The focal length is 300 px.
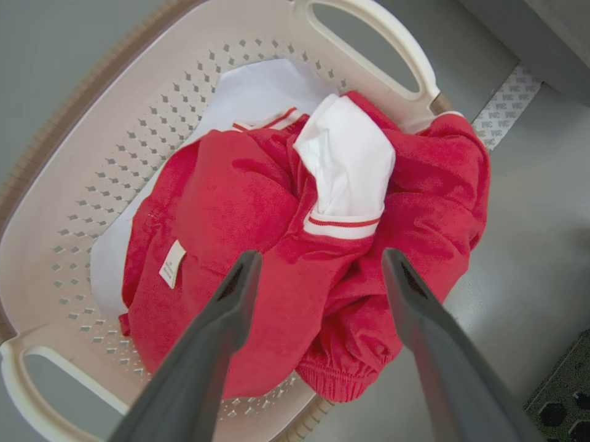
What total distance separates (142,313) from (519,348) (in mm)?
407

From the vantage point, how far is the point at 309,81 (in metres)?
0.256

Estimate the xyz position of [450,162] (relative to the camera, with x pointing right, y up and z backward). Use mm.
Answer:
(91, 34, -171)

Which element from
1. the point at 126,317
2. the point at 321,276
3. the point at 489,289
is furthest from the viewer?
the point at 489,289

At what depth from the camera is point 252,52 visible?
258mm

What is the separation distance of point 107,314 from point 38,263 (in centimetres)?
6.8

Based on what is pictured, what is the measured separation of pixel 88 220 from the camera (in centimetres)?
25.7

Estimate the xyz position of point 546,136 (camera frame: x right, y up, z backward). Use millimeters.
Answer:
(319, 108, -357)

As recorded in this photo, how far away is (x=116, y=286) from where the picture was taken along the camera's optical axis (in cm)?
27.3

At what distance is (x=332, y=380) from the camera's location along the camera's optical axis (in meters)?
0.180

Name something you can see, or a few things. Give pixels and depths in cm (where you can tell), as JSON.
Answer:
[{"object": "pale sheet", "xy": [257, 93], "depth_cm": 28.0}, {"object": "red clothing", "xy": [242, 203]}]

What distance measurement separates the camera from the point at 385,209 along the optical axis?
195mm

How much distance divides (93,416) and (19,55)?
40.9 centimetres

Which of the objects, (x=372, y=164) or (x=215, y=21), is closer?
(x=372, y=164)

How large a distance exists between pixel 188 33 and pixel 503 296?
416 millimetres

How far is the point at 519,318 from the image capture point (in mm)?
335

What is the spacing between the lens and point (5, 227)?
0.647 feet

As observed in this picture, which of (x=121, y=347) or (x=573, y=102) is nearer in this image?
(x=121, y=347)
